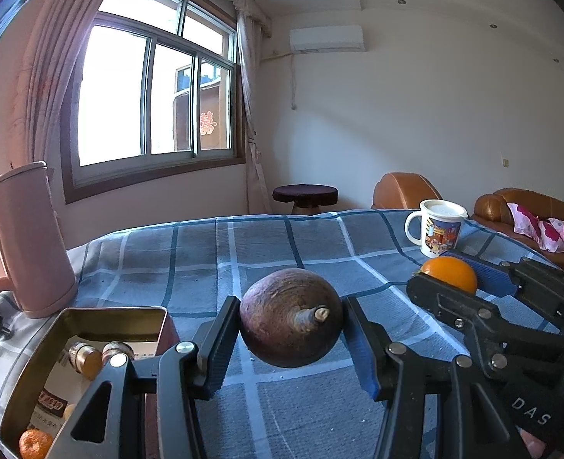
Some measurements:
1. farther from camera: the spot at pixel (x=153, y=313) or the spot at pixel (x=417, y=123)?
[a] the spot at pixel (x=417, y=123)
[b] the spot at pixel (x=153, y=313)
a
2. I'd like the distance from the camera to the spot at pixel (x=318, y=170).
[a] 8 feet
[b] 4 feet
a
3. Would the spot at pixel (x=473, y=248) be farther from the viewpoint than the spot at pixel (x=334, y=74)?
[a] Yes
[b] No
b
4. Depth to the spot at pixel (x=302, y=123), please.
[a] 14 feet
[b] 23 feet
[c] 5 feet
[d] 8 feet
d
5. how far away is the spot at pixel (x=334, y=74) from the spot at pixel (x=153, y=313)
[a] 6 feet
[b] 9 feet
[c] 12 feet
b
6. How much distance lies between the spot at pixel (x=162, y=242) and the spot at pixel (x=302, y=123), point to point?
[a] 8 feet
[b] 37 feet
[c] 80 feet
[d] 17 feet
a
